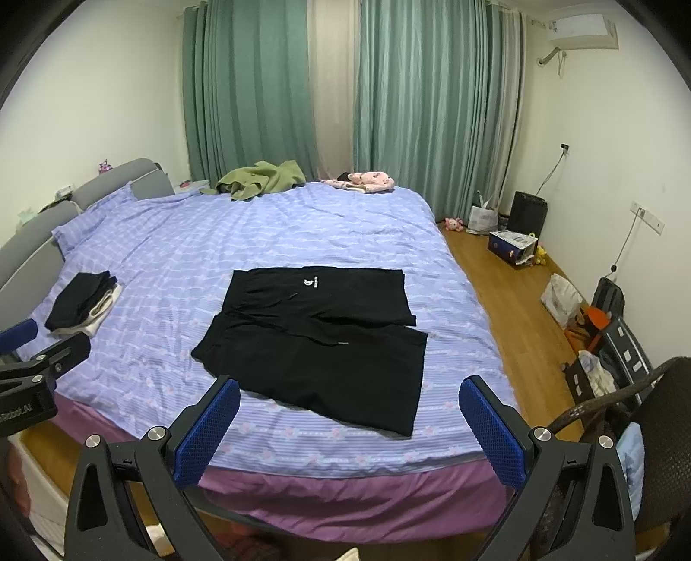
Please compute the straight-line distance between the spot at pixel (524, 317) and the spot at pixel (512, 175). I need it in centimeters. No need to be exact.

I get 170 cm.

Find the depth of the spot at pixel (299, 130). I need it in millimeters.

It's roughly 2100 mm from the lens.

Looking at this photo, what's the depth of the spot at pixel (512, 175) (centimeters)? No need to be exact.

It's 222 cm away.

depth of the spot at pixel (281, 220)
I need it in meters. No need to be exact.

That's 1.14 m.

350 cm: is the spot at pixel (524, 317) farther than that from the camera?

no

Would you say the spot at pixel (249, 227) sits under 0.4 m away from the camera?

no

